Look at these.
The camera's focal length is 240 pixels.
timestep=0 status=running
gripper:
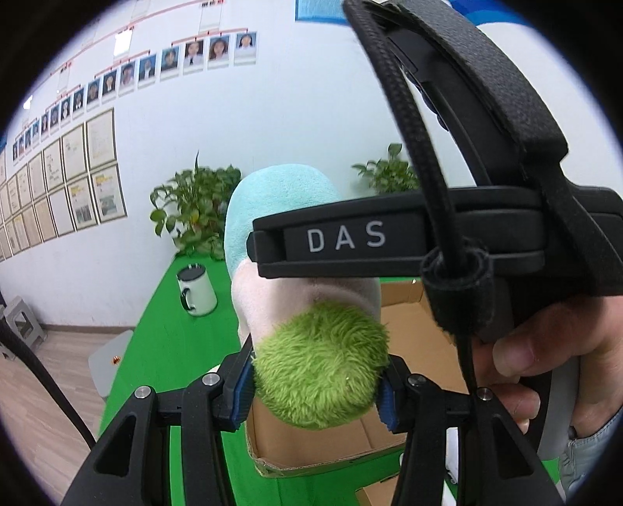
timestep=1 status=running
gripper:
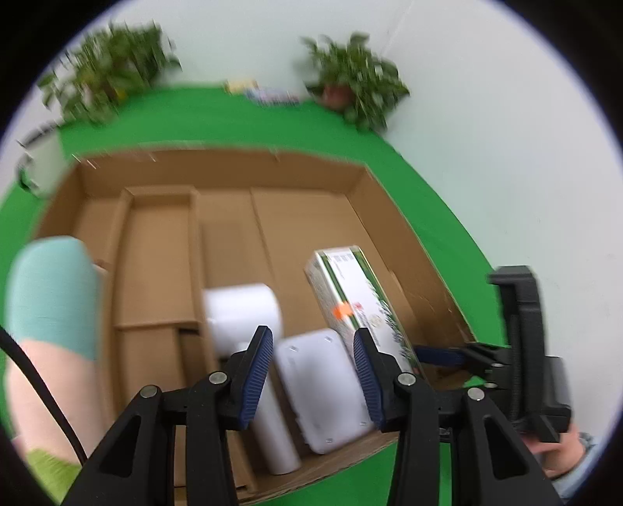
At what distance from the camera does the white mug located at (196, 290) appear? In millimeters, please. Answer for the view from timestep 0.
509 mm.
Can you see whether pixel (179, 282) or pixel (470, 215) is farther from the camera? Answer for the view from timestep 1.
Pixel (470, 215).
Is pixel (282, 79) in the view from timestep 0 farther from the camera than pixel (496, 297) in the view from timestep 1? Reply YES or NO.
YES.
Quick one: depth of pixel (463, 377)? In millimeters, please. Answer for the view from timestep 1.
184 mm.
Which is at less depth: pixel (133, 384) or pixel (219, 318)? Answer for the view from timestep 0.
Pixel (133, 384).
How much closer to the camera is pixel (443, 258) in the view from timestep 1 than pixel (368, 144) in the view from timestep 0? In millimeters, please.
678 mm.
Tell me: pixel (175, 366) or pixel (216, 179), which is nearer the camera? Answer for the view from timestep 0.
Pixel (175, 366).
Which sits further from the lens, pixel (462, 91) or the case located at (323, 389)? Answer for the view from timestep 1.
Pixel (462, 91).
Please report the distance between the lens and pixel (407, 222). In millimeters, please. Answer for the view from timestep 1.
322 mm.
